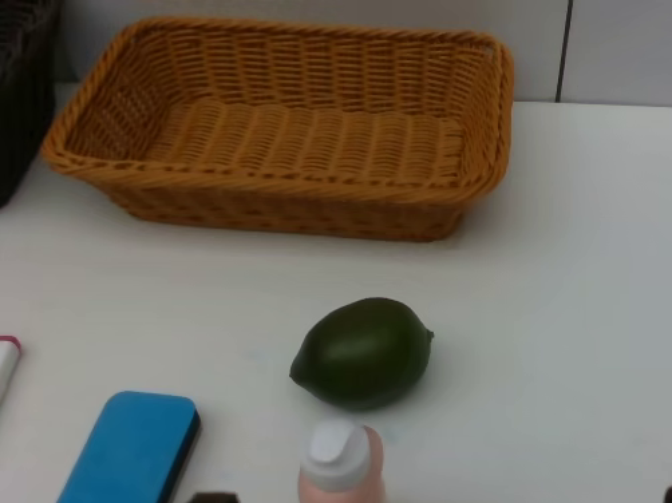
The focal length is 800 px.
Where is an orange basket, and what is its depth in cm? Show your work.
Pixel: (281, 208)
Edges: (57, 117), (510, 140)
Span in pixels = √((510 − 57)² + (140 − 117)²) = 454 px
Actual span ≈ 29.1 cm
Depth = focal length × actual span ÷ span in pixels = 800 × 29.1 ÷ 454 = 51.3 cm
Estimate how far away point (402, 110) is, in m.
0.61
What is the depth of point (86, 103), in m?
0.54
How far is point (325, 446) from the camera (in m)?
0.30
